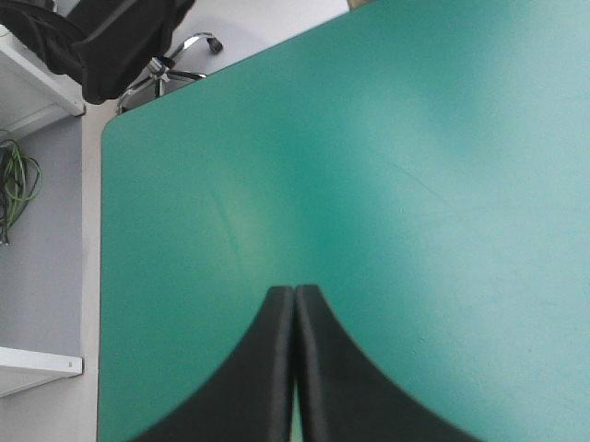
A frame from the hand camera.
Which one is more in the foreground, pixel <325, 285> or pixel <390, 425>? pixel <390, 425>
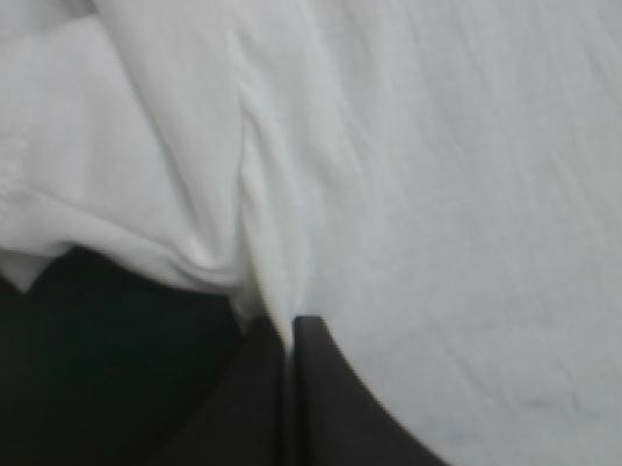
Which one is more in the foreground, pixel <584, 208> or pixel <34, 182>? pixel <34, 182>
